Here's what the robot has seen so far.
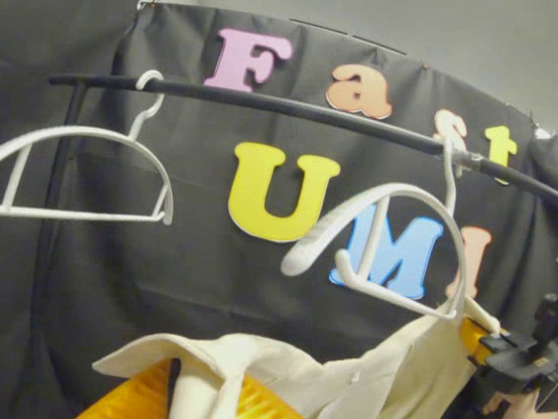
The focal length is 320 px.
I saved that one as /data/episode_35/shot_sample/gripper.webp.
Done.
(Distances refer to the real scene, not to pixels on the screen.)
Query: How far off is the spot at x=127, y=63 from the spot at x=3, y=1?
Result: Roughly 20.6 inches
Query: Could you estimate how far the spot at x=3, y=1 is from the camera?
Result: Roughly 14.8 inches
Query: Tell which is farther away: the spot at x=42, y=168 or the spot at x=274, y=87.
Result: The spot at x=274, y=87
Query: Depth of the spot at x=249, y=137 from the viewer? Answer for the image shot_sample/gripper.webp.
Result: Roughly 35.9 inches
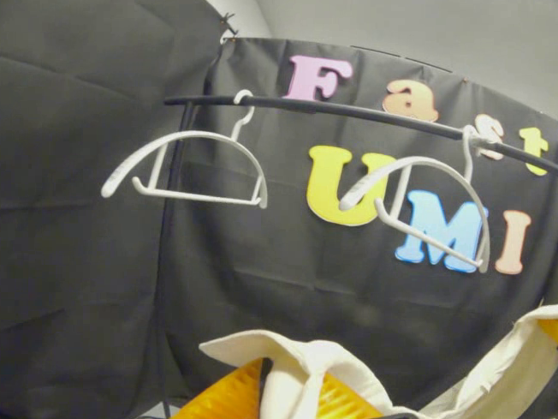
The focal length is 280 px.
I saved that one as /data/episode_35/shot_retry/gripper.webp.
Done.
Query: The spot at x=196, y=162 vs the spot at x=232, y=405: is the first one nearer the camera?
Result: No
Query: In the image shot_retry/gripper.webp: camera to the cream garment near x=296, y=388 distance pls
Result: Roughly 3.7 inches
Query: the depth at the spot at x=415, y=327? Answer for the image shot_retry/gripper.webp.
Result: Roughly 30.6 inches
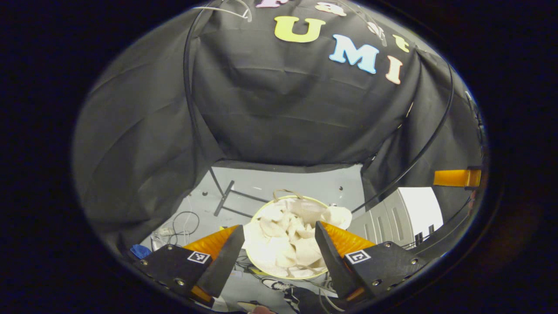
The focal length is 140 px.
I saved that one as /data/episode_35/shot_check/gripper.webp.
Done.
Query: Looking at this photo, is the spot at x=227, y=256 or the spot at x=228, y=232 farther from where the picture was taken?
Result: The spot at x=228, y=232
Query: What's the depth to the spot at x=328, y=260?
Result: Roughly 3.1 inches
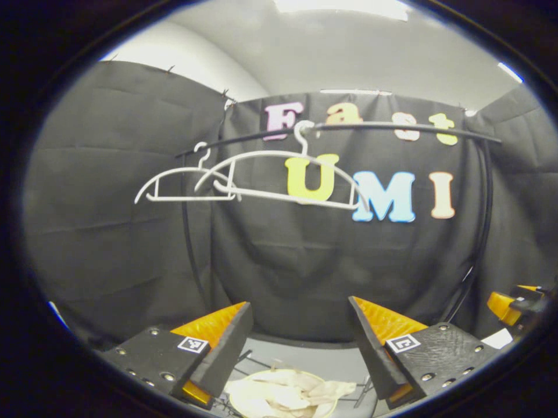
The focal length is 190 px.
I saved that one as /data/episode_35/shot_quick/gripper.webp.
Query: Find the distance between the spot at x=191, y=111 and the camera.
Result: Roughly 40.4 inches
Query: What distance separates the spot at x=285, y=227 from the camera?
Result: Roughly 40.4 inches
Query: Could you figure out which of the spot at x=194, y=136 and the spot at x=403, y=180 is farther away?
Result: The spot at x=194, y=136
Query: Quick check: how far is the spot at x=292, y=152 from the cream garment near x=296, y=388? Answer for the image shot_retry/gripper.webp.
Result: Roughly 36.2 inches
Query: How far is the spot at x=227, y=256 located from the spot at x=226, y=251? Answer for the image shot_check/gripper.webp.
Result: Roughly 0.3 inches
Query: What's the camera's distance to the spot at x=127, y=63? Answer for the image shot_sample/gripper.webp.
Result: Roughly 35.0 inches
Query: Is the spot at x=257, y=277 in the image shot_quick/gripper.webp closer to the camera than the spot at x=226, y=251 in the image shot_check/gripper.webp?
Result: No
